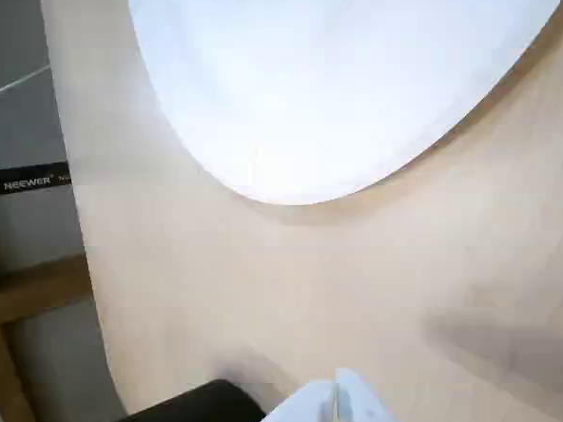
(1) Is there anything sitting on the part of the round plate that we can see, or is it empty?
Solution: The visible part of the plate is empty.
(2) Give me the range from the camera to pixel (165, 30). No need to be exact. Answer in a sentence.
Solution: In this image, the depth of pixel (165, 30) is roughly 16 cm.
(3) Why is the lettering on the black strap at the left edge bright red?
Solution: The lettering on that strap is actually white, not red.
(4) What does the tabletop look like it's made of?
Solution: It looks like pale, light-coloured wood or a wood-look laminate.
